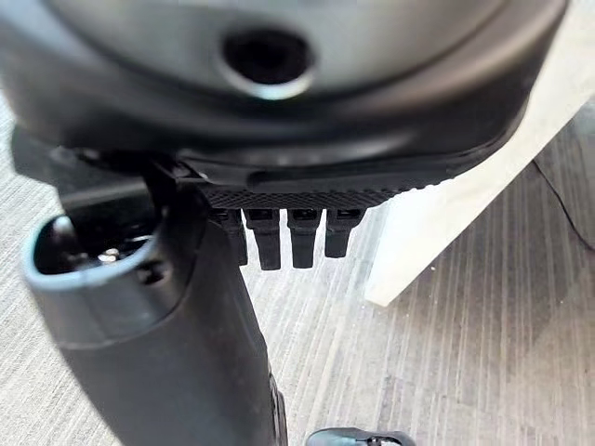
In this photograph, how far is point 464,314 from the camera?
590 mm

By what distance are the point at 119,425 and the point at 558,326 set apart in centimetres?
83.0

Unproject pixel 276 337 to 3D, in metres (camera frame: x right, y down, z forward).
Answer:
(-0.040, 0.213, 0.562)

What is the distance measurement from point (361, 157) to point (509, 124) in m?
0.033

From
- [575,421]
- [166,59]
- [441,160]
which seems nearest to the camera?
[166,59]

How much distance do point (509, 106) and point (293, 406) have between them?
1.874 ft

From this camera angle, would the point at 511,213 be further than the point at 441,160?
Yes

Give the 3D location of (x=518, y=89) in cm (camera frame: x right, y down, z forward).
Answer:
(4.3, -2.8, 5.4)

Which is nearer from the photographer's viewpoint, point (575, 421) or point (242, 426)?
point (242, 426)

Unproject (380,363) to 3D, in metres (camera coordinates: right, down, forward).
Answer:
(0.160, 0.250, 0.529)

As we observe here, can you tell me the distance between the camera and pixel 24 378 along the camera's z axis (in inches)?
22.45

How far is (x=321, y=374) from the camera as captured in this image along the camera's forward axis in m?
0.528

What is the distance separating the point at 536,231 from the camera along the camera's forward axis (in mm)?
716

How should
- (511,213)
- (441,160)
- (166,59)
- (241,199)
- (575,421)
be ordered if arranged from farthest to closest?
(511,213)
(575,421)
(241,199)
(441,160)
(166,59)

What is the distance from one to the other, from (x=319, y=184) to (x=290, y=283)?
0.550 metres

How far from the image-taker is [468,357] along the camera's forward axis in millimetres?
544

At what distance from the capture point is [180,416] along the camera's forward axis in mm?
65

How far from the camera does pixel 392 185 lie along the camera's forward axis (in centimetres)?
7.4

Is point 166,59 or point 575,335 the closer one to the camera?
point 166,59

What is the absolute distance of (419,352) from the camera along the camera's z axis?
536 mm

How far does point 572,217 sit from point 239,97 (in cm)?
103.1

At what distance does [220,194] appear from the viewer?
3.09 inches
